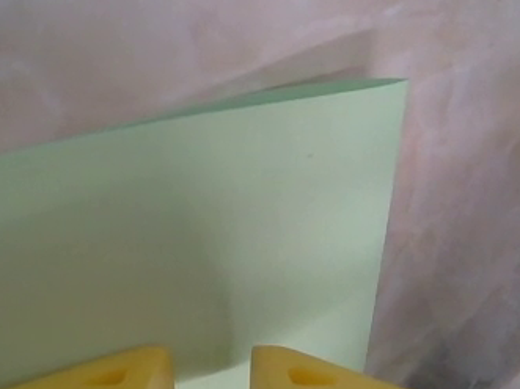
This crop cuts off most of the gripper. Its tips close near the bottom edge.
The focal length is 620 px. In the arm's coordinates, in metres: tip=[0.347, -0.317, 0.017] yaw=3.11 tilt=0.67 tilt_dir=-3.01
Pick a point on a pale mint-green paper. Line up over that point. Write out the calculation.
Pale mint-green paper: pixel (216, 229)
Where the gripper would land: (201, 369)
Offset right in the picture ~ 0.002 m
Offset up in the picture ~ 0.024 m
Picture right, in the arm's axes = (cos(yaw), sin(yaw)) = (cos(3.11), sin(3.11)) = (-1.000, 0.032)
Picture up, in the arm's axes = (-sin(yaw), cos(yaw)) = (-0.032, -1.000)
Move = offset right * picture right + offset up * picture up = 0.002 * (-1.000, 0.032) + 0.024 * (-0.032, -1.000) = (-0.003, -0.024) m
New position = tip + move = (0.347, -0.317) + (-0.003, -0.024) = (0.344, -0.341) m
Distance to move = sqrt((-0.003)**2 + (-0.024)**2) = 0.024 m
Lined up before the move (within 0.02 m)? 0.024 >= 0.02, so no
